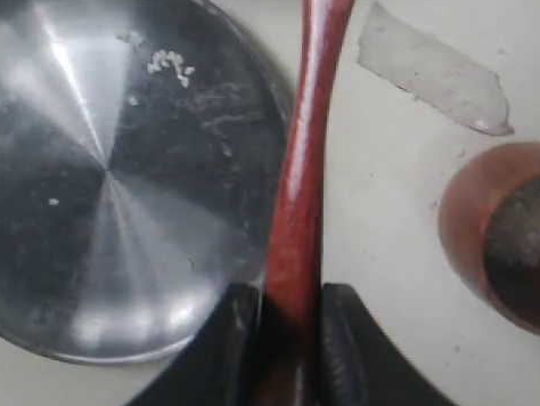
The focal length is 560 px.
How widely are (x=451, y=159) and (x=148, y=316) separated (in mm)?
175

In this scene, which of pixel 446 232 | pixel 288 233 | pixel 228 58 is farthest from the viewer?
pixel 228 58

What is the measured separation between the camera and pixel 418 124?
0.270 meters

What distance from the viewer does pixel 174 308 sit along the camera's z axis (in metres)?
0.298

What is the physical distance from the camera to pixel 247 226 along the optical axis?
28.6 centimetres

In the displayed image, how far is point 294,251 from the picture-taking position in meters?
0.108

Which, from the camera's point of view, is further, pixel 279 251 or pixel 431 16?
pixel 431 16

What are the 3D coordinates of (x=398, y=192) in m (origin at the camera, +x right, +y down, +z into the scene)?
(0.064, -0.005, 0.277)

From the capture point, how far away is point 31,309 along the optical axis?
30.8cm

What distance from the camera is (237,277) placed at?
289mm

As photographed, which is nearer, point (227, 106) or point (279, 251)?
point (279, 251)

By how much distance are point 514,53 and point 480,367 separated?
0.157m

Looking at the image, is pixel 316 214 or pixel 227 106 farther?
pixel 227 106

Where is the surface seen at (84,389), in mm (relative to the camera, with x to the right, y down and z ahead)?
(-101, 101, 319)

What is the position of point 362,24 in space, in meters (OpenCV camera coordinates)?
(0.045, -0.086, 0.266)

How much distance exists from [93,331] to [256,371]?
22.0 cm

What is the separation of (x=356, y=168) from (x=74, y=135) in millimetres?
145

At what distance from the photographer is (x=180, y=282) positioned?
11.69 inches

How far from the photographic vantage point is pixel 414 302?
0.937 ft

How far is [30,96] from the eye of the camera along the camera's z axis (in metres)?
0.292

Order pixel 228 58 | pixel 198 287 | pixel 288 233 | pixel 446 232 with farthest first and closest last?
pixel 198 287 → pixel 228 58 → pixel 446 232 → pixel 288 233

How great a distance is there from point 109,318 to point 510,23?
0.249 m

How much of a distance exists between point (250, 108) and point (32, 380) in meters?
0.193
